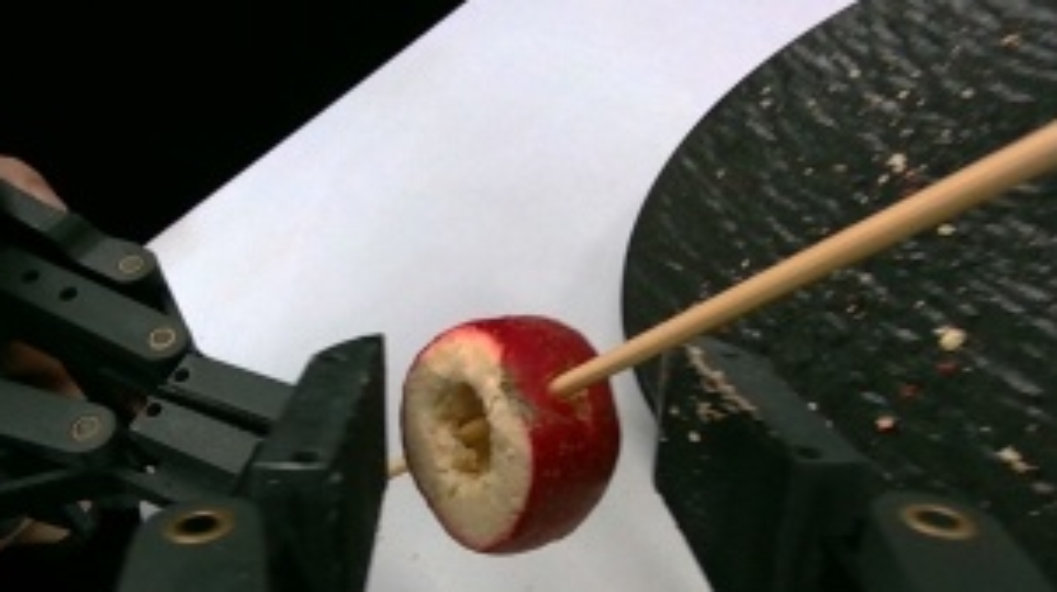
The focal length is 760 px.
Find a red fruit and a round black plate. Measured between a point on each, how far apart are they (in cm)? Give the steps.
Red fruit: pixel (512, 446), depth ≈ 8.6 cm
Round black plate: pixel (1048, 422), depth ≈ 13.4 cm
Offset across the image ≈ 9.8 cm
Depth offset = 13.4 - 8.6 = 4.8 cm
Distance = √(offset across the image² + depth offset²) = √(9.8² + 4.8²) = 10.9 cm
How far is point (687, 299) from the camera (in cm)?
18.8
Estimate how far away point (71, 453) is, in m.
0.126
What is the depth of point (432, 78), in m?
0.432
